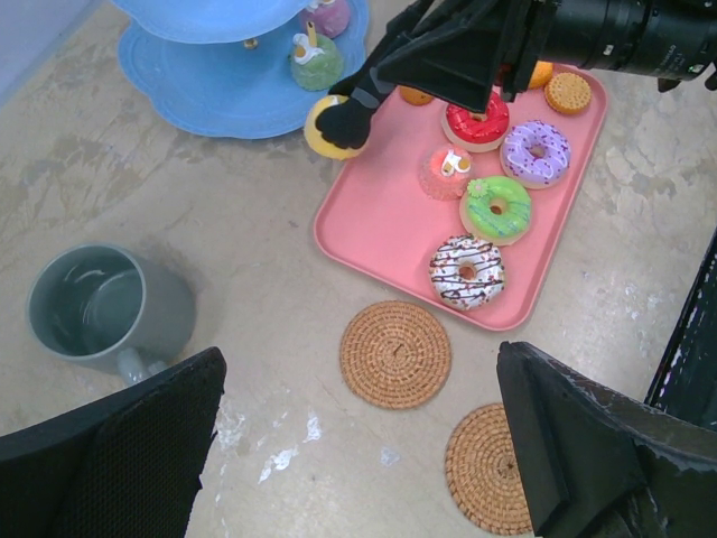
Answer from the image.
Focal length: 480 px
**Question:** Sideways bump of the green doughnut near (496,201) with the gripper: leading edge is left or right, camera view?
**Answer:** Right.

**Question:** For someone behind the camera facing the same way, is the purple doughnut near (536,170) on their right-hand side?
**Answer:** Yes.

